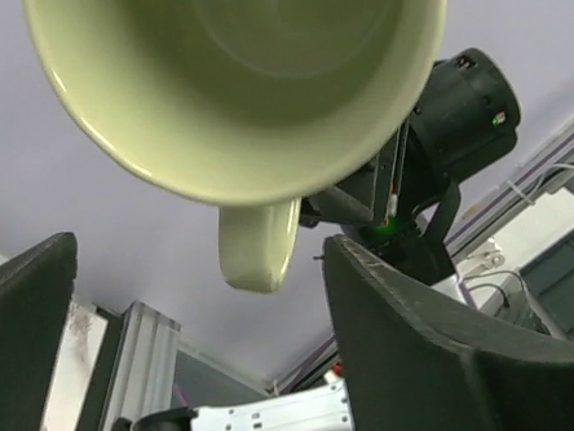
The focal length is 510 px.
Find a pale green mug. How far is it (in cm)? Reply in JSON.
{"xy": [237, 20], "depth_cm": 16.0}
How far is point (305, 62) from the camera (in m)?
0.157
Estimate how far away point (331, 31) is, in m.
0.155
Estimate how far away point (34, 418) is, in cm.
12.0
